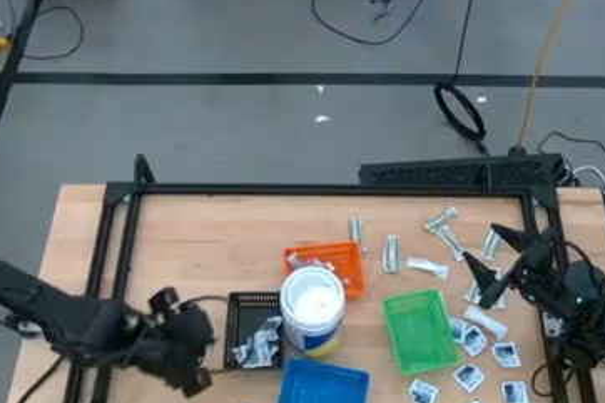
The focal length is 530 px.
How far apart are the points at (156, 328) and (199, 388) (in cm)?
11.6
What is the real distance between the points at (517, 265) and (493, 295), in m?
0.082
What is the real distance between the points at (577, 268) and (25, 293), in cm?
79.1
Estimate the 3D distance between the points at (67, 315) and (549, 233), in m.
0.777
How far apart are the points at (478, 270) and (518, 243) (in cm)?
10.2
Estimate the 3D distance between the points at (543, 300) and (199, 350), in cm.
57.8
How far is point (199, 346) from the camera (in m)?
0.875
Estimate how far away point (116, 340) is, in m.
0.727
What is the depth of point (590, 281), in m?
0.806
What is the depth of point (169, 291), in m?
0.878
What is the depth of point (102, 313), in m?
0.718
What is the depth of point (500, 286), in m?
0.885
